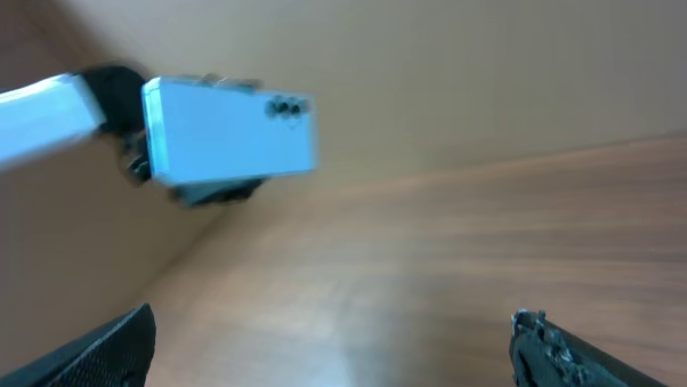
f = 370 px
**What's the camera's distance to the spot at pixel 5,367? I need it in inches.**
28.7 in

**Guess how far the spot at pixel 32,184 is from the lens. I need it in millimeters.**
776 mm

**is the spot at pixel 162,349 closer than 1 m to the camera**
yep

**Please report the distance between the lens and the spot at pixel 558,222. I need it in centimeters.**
47.4 cm

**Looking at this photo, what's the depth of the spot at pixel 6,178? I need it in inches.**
29.2 in

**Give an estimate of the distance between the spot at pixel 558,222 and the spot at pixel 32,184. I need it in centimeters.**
99.5 cm

